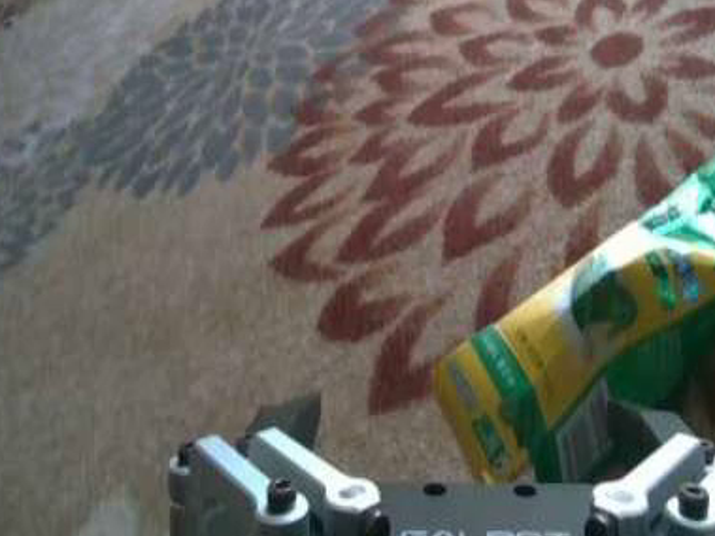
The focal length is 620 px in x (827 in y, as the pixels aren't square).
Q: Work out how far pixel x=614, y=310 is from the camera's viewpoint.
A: approximately 0.250m
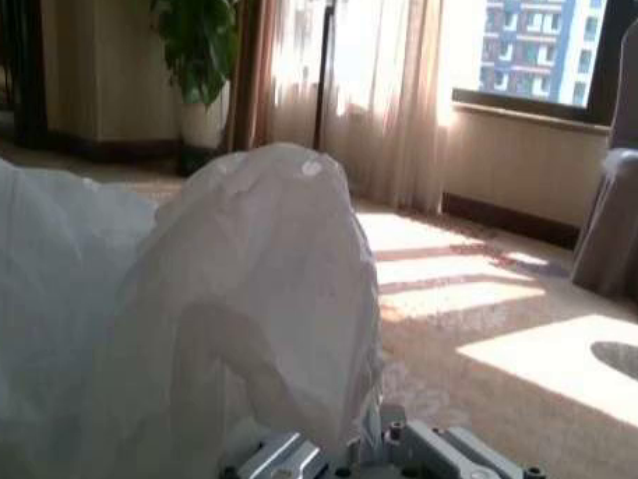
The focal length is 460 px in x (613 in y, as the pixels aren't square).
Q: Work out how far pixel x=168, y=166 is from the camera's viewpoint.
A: approximately 2.873m
